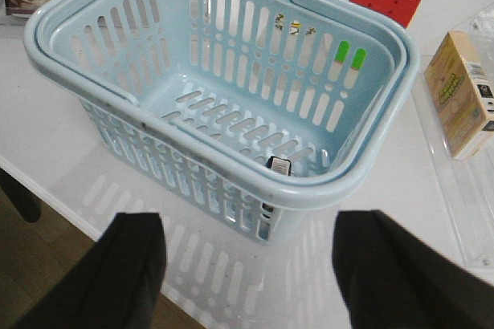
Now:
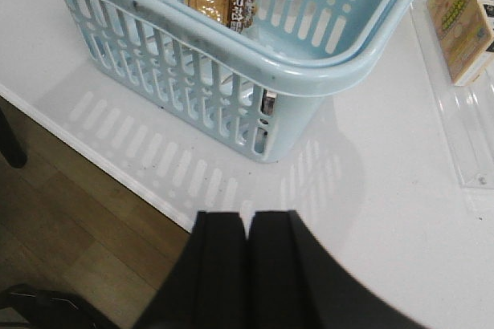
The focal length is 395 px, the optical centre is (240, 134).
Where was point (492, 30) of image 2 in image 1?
[487, 111]
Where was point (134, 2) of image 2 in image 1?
[143, 123]
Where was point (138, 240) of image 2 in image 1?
hidden
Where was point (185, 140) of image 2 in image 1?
[192, 222]
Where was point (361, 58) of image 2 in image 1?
[353, 174]
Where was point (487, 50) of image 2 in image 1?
[483, 129]
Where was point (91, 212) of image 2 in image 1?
hidden
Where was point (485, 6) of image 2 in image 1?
[479, 86]
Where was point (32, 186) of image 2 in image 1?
[45, 240]
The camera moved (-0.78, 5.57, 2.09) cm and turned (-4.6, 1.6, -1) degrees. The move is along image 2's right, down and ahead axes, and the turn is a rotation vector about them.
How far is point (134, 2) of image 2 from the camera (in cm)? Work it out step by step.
Same point in image 1: (143, 123)
Lens distortion: small
Without the rotation = (143, 123) rotated by (4.6, -1.6, 1) degrees = (131, 89)
Disparity in y = 89 − 2 = 87 px
Pixels from centre = 89 − 134 = -45 px
Depth = (focal length × move down − pixels from centre × move ahead) ÷ disparity = (395 × 5.57 − (-45) × 2.09) ÷ 87 = (2200.15 − (-94.05)) ÷ 87 = 2294.2 ÷ 87 = 26.4 cm
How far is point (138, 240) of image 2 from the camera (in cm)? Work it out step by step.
Same point in image 1: hidden, so can't triangulate
Depth ≈ 110.9 cm
